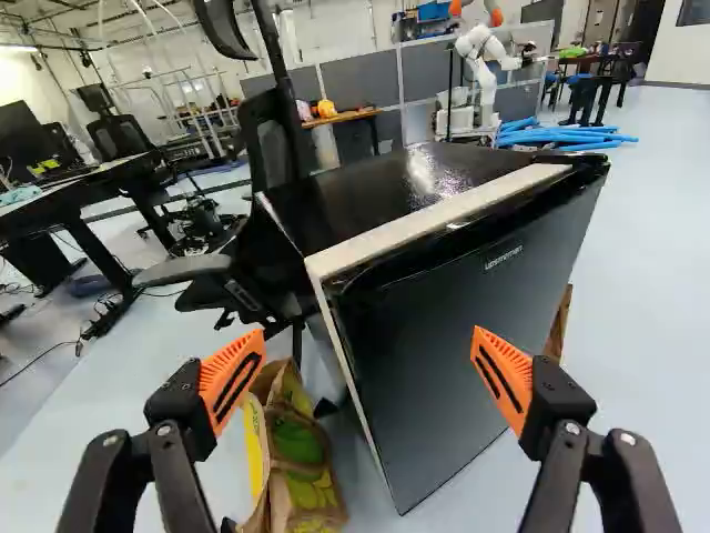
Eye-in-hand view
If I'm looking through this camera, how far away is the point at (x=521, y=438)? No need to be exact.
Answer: 12 centimeters
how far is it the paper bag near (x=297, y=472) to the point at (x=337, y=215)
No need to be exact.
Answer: 65 centimeters
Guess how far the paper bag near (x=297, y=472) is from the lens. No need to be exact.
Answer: 66 centimeters
